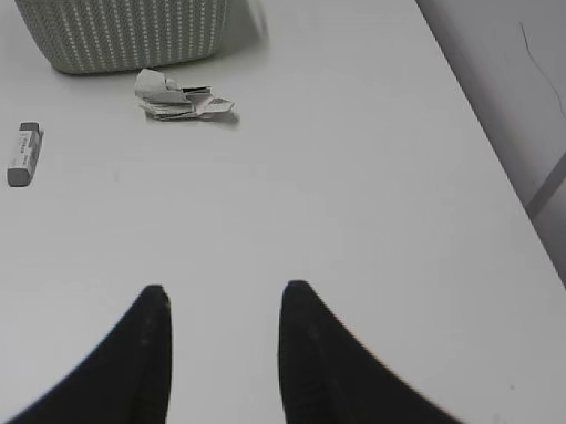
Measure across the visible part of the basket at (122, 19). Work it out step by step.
True span ≈ 17.9 cm
Edges: (24, 22), (226, 22)
Span in pixels = 226 - 24 = 202 px
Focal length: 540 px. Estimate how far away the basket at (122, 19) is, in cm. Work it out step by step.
Depth = focal length · true span / span in pixels = 540 · 17.9 / 202 = 47.9 cm
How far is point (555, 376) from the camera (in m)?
0.35
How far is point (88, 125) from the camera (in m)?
0.49
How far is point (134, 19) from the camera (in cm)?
48.1
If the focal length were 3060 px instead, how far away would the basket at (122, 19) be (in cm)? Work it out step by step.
Depth = focal length · true span / span in pixels = 3060 · 17.9 / 202 = 271.2 cm
